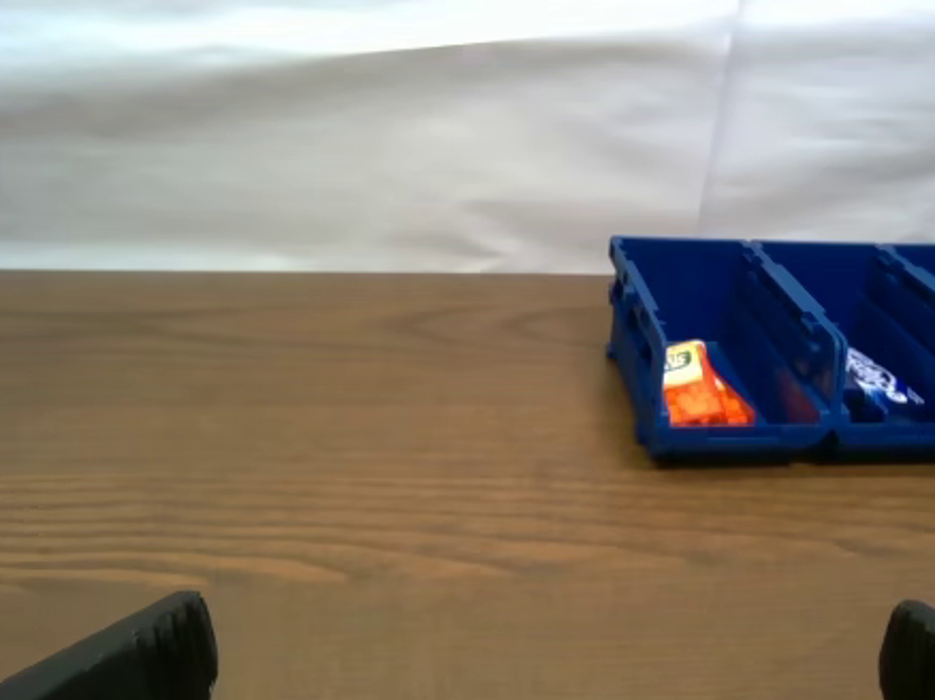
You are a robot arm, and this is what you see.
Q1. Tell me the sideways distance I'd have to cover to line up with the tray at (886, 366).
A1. 21.1 cm to the right

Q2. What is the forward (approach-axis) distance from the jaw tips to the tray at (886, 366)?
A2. 35.8 cm

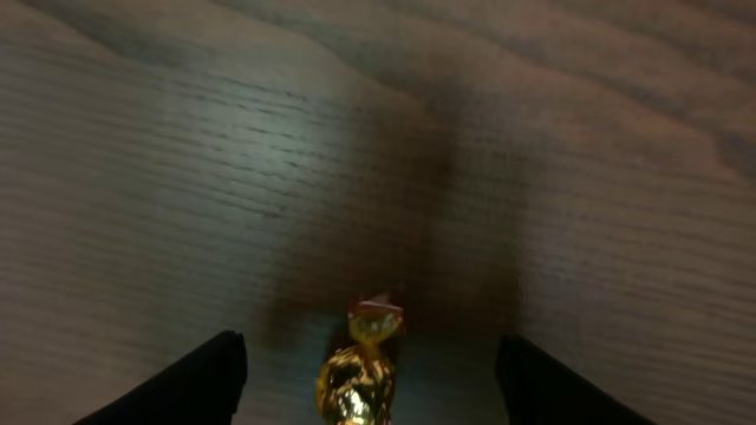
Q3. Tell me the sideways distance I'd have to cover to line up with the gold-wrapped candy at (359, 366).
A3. 0.4 cm to the left

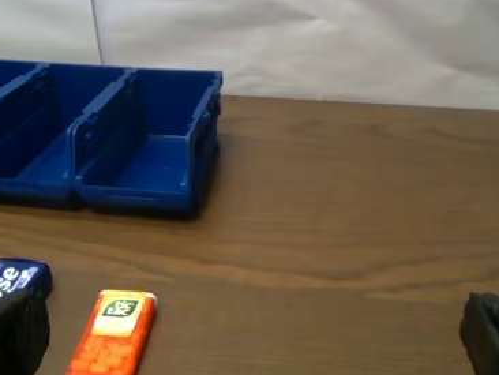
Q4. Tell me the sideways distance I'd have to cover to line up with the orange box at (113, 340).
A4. 8.9 cm to the left

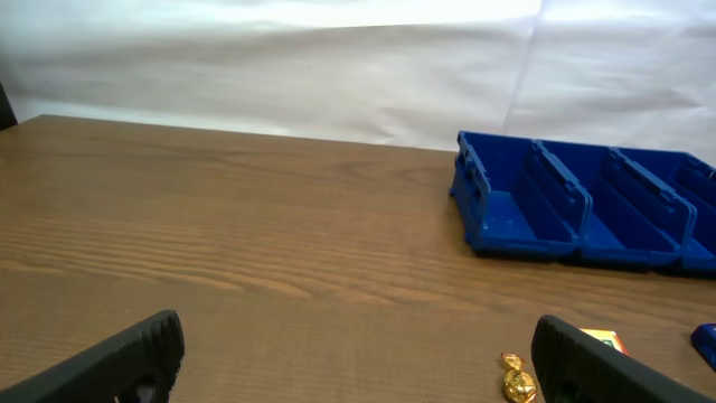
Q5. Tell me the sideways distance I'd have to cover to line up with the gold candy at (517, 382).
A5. 11.1 cm to the right

